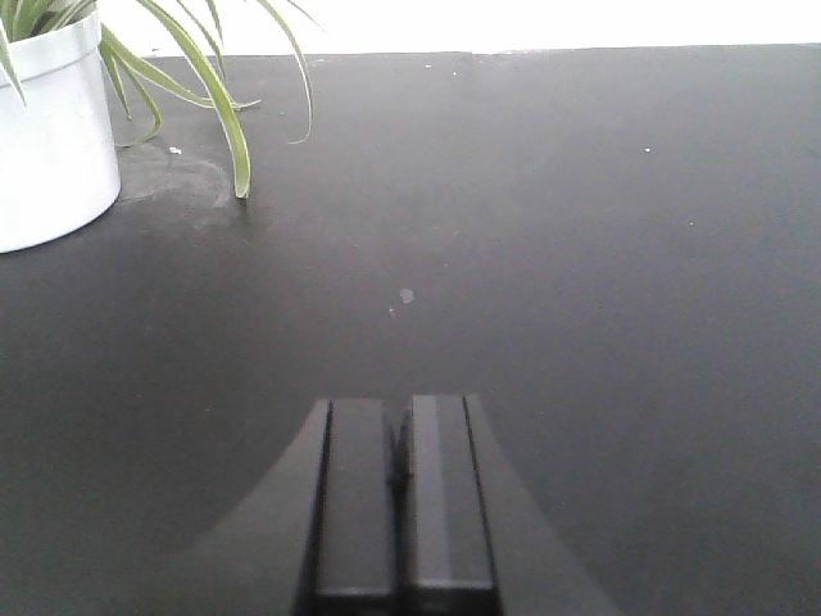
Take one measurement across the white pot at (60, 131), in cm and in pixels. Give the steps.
Real size ≈ 12.9 cm
Edges: (60, 30), (60, 235)
Size in the image = 235 - 30 = 205 px
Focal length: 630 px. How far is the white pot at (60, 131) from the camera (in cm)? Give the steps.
Distance = focal length * real size / size in the image = 630 * 12.9 / 205 = 39.6 cm
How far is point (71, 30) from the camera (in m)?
0.373
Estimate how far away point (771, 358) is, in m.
0.313
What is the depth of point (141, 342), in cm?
33.7
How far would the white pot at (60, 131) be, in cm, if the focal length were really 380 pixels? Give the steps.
Distance = focal length * real size / size in the image = 380 * 12.9 / 205 = 23.9 cm
